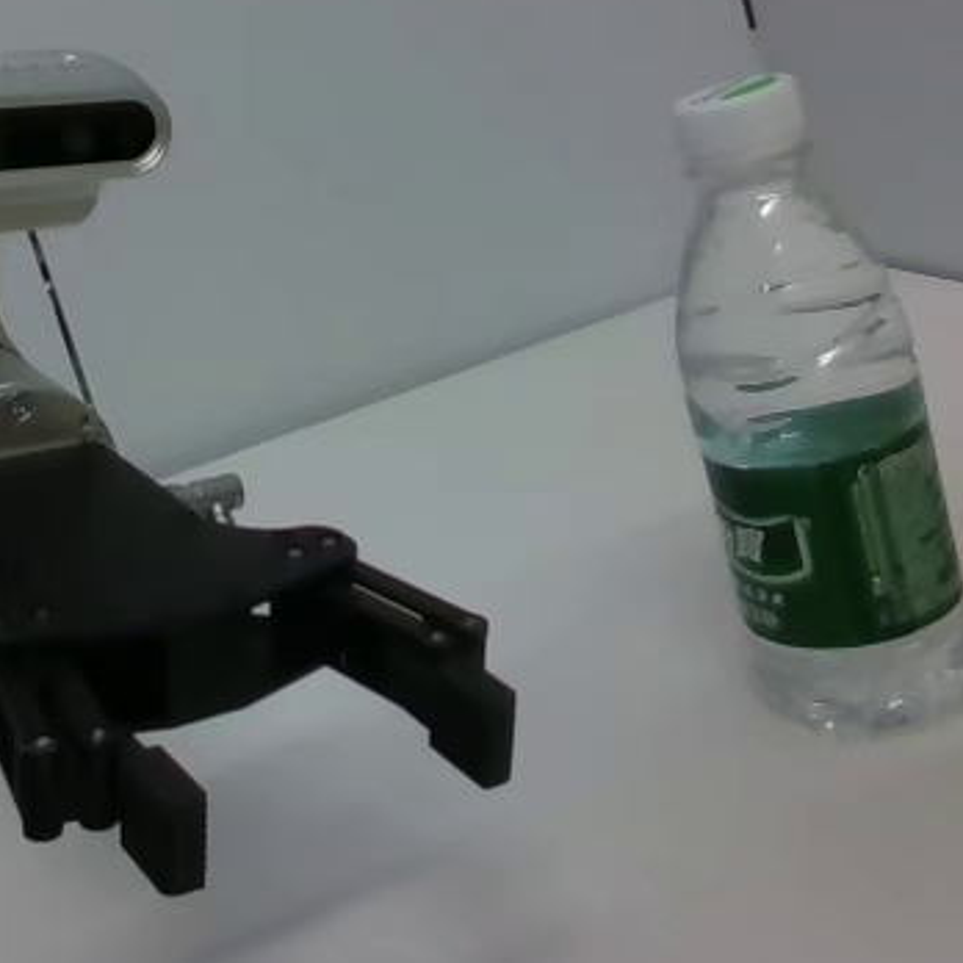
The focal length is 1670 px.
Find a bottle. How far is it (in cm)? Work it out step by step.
Position in the image: (814, 457)
Edges: (738, 85), (876, 729)
Apparent span = √((876 - 738)² + (729 - 85)²) = 659 px
Real span ≈ 17.9 cm
Depth = focal length · real span / apparent span = 1670 · 17.9 / 659 = 45.4 cm
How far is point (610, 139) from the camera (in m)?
0.910
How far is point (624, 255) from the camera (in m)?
0.925
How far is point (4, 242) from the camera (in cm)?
86.0
